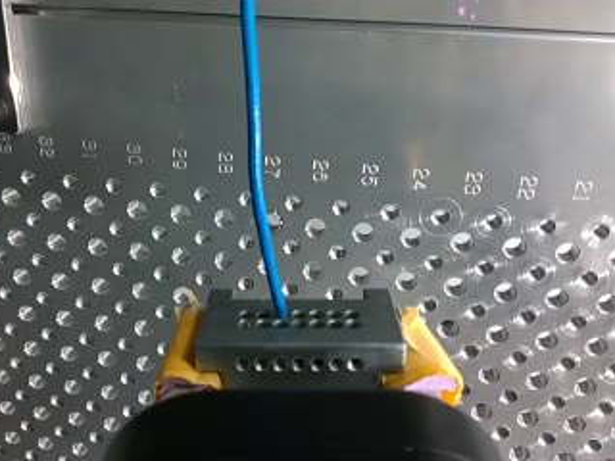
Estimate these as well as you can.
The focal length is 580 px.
Quick one: pixel x=446, y=169 or pixel x=12, y=352, which is farther out from the camera?
1) pixel x=12, y=352 2) pixel x=446, y=169

1

From this vantage point, how far off is pixel x=10, y=39?
1) 9 inches 2) 5 inches

1

Check if pixel x=575, y=29 is closer to camera than pixel x=552, y=279.
1) Yes 2) No

1

depth from camera for pixel x=193, y=85
1) 3 inches 2) 9 inches 3) 4 inches 4) 6 inches

2

